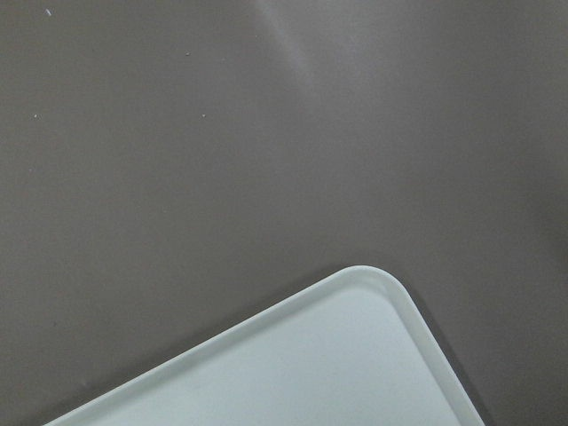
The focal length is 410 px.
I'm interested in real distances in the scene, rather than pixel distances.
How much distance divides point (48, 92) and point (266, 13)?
0.187m

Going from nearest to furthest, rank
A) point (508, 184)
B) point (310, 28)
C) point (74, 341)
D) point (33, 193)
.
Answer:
point (74, 341) < point (33, 193) < point (508, 184) < point (310, 28)

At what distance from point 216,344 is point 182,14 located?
0.877ft

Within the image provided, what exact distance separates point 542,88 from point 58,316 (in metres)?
0.418

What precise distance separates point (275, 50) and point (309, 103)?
56mm

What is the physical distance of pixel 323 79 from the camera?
1.109ft

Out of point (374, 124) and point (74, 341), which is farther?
point (374, 124)

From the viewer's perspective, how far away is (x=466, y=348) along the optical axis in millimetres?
285

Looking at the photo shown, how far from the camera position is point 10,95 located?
1.024 feet

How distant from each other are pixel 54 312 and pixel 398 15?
1.181 feet

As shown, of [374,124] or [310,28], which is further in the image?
[310,28]

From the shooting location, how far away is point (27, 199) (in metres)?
0.291

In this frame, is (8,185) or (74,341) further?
(8,185)

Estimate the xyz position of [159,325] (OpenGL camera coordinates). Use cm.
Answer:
(-8.3, -7.3, -27.3)

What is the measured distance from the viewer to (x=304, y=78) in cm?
33.7

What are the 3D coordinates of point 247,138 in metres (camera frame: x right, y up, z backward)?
(-0.029, 0.060, -0.318)

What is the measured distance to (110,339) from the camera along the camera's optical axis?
26.8 centimetres

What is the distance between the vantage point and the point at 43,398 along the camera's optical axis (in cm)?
25.5

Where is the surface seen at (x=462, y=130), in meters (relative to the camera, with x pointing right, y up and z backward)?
(0.145, 0.069, -0.335)

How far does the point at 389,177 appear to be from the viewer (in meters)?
0.318

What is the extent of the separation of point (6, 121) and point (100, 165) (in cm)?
8.0

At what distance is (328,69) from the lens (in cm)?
34.1

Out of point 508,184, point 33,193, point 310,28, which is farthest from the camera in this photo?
point 310,28
